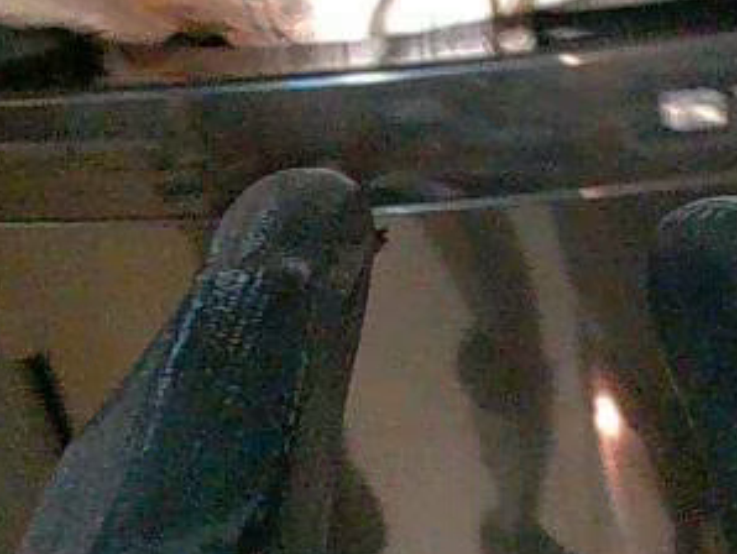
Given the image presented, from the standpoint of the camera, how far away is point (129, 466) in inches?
2.51

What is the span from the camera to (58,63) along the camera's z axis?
1.271 ft

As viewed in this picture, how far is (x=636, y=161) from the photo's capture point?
1.057 ft

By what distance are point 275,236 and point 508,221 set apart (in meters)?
0.264

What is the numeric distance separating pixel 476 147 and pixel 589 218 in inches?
1.87

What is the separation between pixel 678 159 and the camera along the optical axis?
0.319 meters

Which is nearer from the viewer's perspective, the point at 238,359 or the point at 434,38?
the point at 238,359

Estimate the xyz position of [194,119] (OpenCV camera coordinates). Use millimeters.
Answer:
(-58, -53, 333)

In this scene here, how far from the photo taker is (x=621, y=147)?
0.320 m

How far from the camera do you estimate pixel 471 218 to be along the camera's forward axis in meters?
0.342

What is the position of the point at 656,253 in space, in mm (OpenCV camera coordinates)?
(30, -2, 103)

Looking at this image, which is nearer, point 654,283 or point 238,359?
point 238,359

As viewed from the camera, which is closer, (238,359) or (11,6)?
(238,359)

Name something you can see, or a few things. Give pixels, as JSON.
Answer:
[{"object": "glossy black washing machine", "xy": [394, 248]}]

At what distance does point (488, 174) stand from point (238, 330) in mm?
268

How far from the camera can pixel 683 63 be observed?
301 millimetres

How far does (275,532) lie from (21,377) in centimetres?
39.9

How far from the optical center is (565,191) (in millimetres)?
332
